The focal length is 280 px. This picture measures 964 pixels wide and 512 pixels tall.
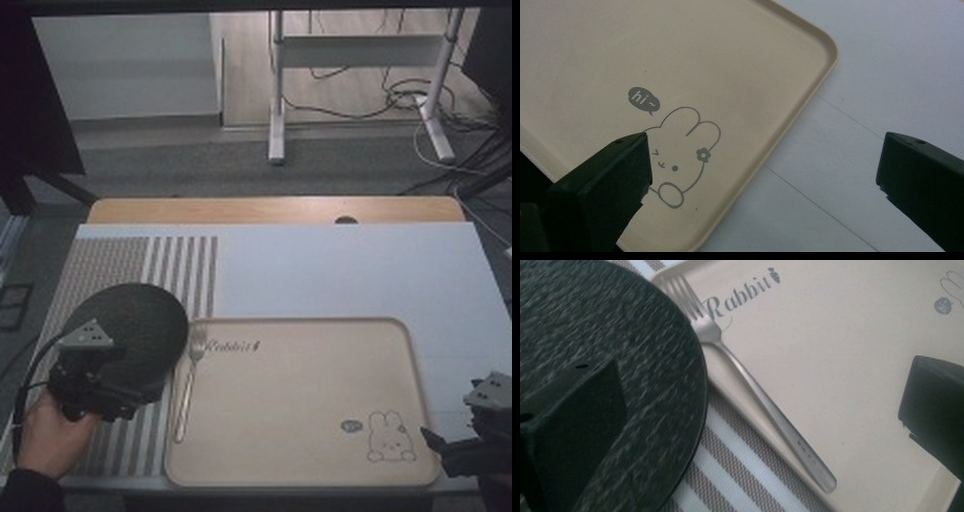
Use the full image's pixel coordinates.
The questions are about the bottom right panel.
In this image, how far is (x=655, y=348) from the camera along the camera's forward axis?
0.595ft

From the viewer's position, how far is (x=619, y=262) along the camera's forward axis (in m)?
0.234

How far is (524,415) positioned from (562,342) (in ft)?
0.481

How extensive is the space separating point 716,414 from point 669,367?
0.044m

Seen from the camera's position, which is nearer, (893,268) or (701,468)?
(701,468)

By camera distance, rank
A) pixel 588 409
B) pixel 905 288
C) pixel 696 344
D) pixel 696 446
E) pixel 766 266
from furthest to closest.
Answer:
pixel 905 288, pixel 766 266, pixel 696 344, pixel 696 446, pixel 588 409

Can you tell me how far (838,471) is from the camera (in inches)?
7.36

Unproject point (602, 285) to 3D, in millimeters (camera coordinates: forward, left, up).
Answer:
(196, 98, 71)

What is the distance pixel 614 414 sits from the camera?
80mm

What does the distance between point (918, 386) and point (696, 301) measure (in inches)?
7.31

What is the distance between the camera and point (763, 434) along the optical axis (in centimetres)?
18.3

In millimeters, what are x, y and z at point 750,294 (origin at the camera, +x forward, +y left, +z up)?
(244, -7, 81)

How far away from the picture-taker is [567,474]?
62 millimetres

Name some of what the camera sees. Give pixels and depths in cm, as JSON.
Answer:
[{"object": "beige tray", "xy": [858, 334], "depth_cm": 24.7}, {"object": "silver fork", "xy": [762, 404], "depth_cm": 19.6}, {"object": "dark round plate", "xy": [571, 334], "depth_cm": 18.1}, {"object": "striped placemat", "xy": [743, 492], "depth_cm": 16.9}]

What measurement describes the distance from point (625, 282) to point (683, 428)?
0.116m

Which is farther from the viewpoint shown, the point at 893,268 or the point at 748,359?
the point at 893,268

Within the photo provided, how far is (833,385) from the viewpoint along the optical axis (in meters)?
0.218

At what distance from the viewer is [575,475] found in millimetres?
65
